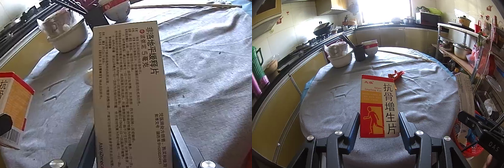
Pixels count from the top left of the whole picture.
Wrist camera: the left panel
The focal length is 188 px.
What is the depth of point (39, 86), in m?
0.581
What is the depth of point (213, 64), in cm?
32.2
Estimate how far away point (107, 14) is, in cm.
69.2
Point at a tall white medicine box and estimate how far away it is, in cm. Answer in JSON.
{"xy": [131, 99], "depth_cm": 11.1}
